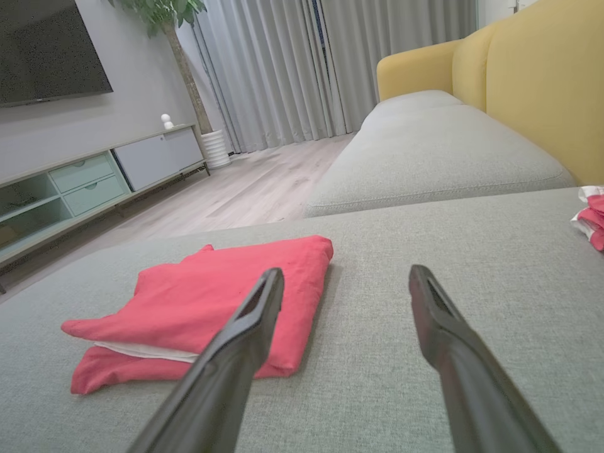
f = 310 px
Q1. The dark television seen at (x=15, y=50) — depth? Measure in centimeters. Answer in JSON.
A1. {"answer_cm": 209.1}

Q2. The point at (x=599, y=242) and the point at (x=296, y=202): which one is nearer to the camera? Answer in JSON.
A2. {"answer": "point at (x=599, y=242)"}

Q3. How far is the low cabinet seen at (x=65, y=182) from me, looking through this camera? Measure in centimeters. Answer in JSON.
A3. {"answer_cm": 201.8}

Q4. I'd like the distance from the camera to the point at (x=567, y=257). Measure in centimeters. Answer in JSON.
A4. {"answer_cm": 23.5}

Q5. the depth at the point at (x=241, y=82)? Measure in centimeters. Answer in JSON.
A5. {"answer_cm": 385.7}

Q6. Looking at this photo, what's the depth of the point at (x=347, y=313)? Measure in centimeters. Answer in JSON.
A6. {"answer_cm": 24.5}

